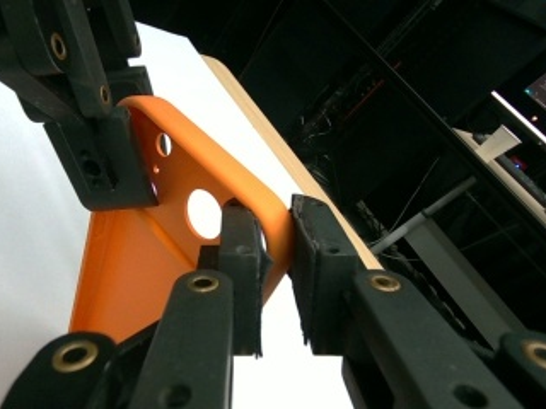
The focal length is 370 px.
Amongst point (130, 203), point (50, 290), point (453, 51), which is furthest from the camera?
point (453, 51)

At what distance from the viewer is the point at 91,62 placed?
0.08 metres

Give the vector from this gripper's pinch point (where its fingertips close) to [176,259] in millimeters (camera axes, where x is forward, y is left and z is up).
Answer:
(6, 31, -12)

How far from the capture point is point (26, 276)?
0.668ft

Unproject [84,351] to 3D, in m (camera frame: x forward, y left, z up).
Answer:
(0.054, 0.029, -0.022)

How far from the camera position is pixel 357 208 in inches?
82.63

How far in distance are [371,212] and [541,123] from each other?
0.83 m

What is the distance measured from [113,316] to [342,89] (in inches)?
78.74

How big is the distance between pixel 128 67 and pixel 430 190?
1811 mm

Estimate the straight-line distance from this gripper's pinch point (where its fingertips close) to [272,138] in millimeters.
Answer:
487

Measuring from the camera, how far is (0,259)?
20.0 centimetres

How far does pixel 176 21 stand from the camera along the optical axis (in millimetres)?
1430

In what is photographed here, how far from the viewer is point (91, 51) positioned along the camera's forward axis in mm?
83

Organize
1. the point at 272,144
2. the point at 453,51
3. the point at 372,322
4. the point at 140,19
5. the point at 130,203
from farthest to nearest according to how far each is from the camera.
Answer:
the point at 453,51
the point at 140,19
the point at 272,144
the point at 130,203
the point at 372,322

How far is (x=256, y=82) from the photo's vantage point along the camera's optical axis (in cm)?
163.2

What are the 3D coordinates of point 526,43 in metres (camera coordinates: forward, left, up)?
(1.377, -0.888, 0.568)

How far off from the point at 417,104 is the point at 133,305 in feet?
3.57

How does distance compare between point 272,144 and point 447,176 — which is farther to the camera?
point 447,176

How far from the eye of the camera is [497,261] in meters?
1.73

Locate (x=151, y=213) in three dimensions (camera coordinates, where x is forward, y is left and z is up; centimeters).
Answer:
(12.5, 4.2, -0.3)

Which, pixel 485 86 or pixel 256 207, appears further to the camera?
pixel 485 86

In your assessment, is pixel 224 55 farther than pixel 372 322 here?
Yes

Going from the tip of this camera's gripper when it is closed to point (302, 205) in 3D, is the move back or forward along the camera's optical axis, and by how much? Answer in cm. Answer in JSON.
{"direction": "back", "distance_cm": 1.8}

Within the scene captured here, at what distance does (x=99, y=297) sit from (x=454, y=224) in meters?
1.83

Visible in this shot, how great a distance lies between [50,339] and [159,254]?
120mm

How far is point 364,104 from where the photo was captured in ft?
6.68

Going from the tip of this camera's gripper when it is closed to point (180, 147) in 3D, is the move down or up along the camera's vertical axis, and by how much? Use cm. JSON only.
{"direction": "up", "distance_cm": 2.2}
